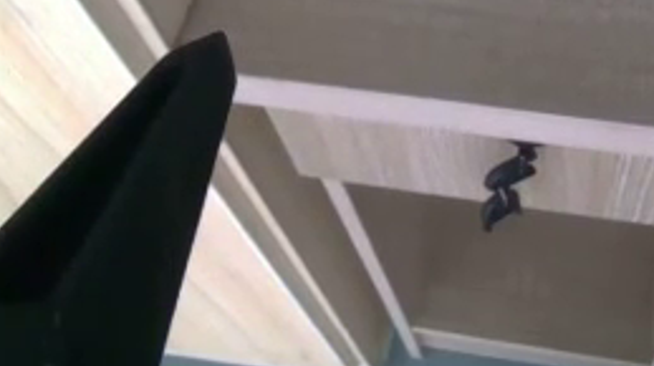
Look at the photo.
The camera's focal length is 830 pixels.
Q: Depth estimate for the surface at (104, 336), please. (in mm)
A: 97 millimetres.
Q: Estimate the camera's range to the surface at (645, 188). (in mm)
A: 438 millimetres.
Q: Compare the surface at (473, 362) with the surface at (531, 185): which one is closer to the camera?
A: The surface at (531, 185).
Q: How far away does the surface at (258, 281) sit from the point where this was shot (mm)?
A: 667 millimetres.
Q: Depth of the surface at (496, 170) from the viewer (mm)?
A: 403 millimetres.
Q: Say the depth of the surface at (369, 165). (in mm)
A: 490 millimetres.
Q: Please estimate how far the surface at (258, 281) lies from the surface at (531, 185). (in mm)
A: 274 millimetres.
